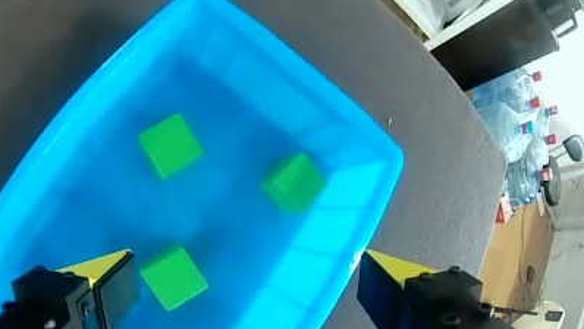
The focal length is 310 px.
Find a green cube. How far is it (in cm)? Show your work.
Location: (169, 143)
Edges: (158, 124), (183, 167)
Size in pixels = √((183 - 158)² + (167 - 124)²) = 50 px
True size ≈ 2.9 cm
Depth = focal length · true size / size in pixels = 310 · 2.9 / 50 = 18.0 cm
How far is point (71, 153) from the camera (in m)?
0.152
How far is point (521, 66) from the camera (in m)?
1.069
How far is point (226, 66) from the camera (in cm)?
20.1
